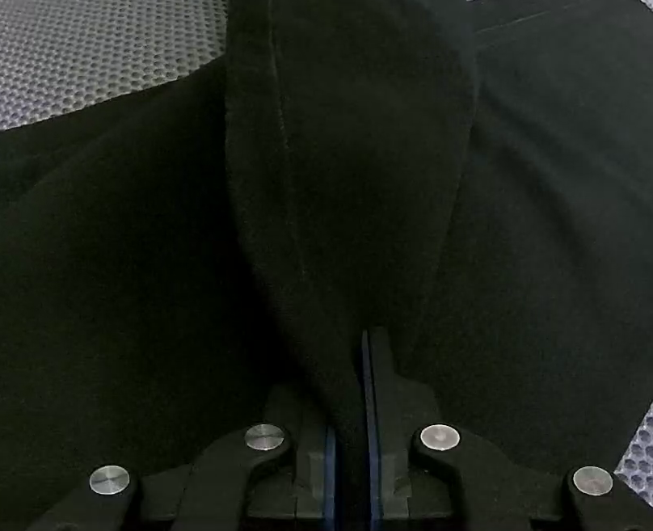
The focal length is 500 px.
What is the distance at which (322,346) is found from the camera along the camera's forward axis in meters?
0.11

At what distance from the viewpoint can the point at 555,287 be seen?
151 millimetres

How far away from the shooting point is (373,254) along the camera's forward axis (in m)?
0.14

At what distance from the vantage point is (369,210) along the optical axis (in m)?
0.14

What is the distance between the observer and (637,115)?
8.40 inches

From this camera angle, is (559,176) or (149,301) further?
(559,176)

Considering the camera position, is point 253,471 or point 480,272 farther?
point 480,272

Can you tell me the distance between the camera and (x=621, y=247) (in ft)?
0.54

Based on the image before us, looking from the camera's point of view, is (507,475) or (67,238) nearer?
(507,475)

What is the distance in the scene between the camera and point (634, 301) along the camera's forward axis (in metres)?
0.15

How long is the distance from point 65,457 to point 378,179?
4.77 inches

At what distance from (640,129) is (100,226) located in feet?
0.80

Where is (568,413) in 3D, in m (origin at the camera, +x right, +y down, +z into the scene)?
(0.070, 0.045, 0.130)

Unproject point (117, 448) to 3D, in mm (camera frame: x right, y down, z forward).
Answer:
(-53, 48, 114)

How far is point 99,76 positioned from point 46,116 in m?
0.03

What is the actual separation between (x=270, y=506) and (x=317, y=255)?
76 millimetres

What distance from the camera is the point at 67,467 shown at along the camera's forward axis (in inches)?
4.29
